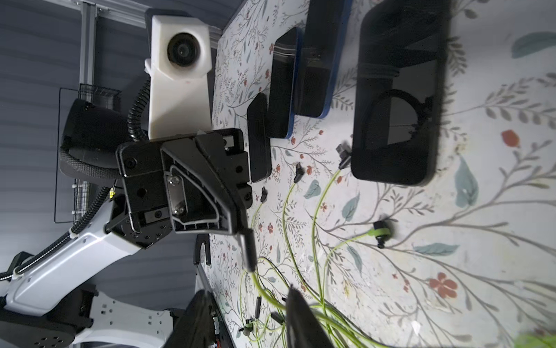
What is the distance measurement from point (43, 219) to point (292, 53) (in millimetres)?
788

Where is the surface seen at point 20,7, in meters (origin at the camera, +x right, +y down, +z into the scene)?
(-0.688, -0.414, 0.533)

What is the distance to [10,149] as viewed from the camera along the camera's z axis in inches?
21.45

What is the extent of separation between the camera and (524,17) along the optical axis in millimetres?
148

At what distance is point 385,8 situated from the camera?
214mm

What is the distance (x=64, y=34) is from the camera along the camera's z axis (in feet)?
1.916

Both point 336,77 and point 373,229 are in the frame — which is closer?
point 373,229

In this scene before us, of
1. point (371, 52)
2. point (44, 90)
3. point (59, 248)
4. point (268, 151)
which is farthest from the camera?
point (44, 90)

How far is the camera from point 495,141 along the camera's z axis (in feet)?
0.514

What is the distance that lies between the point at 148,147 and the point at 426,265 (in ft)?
0.706

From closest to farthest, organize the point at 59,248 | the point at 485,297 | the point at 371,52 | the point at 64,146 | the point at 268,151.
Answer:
1. the point at 485,297
2. the point at 64,146
3. the point at 371,52
4. the point at 59,248
5. the point at 268,151

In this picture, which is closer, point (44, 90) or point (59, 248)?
point (59, 248)

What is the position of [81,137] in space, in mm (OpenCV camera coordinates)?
(-172, -29, 183)

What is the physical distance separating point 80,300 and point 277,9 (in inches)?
22.26

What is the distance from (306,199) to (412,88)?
16.3cm

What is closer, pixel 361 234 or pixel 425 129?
pixel 425 129

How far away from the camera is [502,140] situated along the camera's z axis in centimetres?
15.4

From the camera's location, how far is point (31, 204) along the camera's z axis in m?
0.574

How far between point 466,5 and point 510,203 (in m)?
0.123

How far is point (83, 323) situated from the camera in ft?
1.123

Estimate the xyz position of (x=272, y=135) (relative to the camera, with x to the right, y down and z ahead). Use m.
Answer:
(-0.012, -0.059, 0.382)

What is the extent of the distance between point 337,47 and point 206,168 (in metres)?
0.208

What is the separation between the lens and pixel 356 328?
0.768 feet
